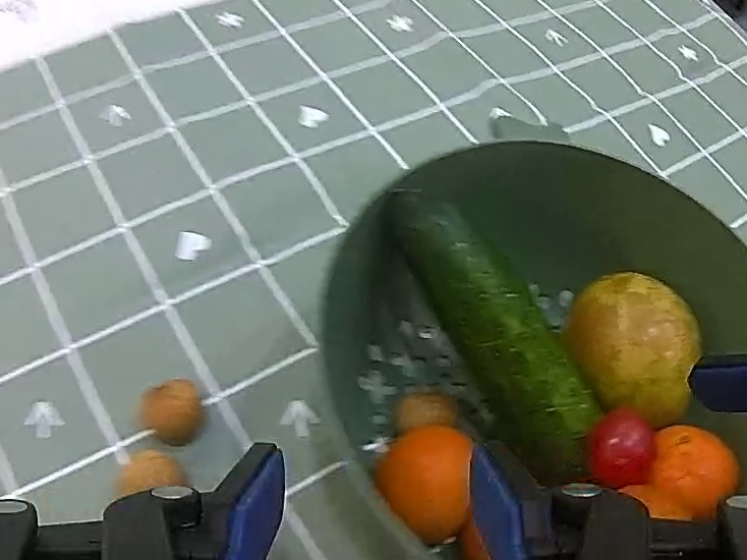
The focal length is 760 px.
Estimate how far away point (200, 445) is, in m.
0.296
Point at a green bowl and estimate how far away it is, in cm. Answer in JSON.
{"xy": [569, 217], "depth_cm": 32.2}
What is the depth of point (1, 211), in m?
0.342
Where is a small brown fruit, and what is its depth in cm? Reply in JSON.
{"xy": [173, 409], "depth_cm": 28.3}
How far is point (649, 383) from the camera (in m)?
0.283
